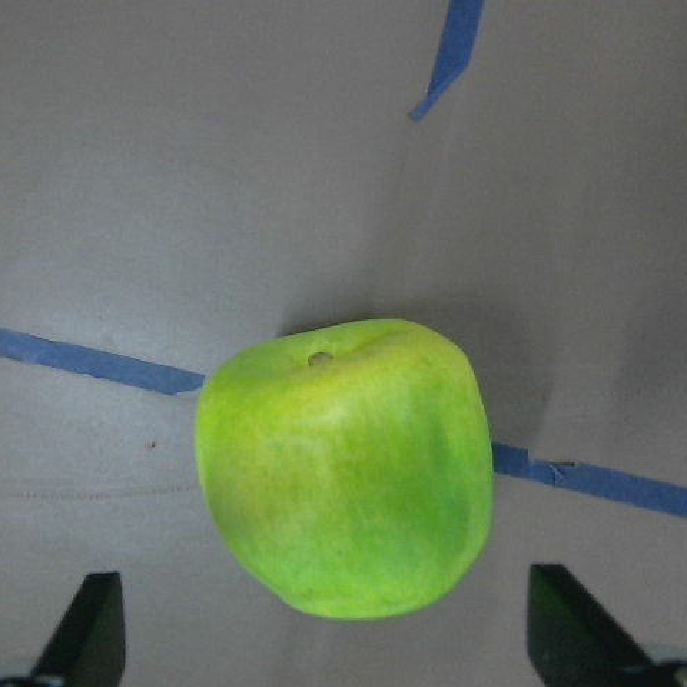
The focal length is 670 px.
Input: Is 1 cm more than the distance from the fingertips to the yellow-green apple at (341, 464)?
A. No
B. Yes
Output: A. No
